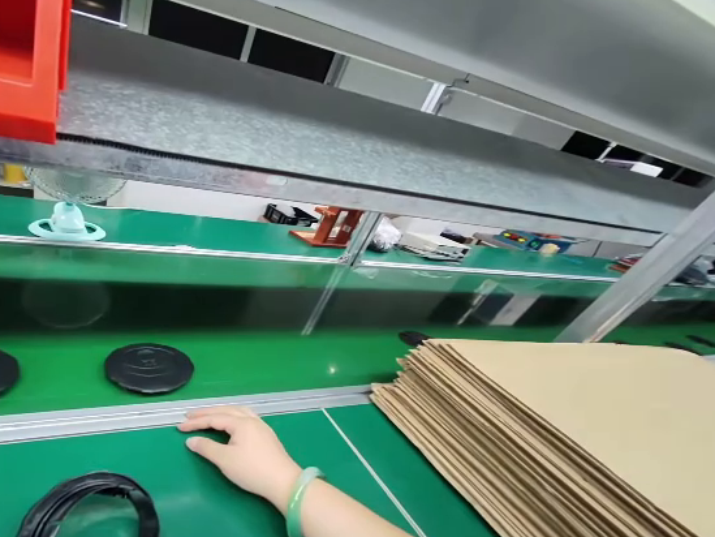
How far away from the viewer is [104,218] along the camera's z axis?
8.058ft

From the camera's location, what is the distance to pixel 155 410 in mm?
441

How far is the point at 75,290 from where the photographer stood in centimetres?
88.5

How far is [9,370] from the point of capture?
37.4 centimetres

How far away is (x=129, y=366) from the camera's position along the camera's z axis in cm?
45.8

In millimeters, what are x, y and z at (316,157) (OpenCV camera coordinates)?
(-44, -152, 443)

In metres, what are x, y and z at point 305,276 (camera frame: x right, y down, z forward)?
(-0.188, 0.037, 1.523)

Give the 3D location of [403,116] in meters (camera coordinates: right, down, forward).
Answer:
(0.058, -0.292, 0.669)

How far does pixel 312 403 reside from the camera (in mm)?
588

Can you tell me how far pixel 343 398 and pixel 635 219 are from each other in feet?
2.038

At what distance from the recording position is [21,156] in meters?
0.224

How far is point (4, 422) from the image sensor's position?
32.5cm

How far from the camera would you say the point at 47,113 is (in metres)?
0.203
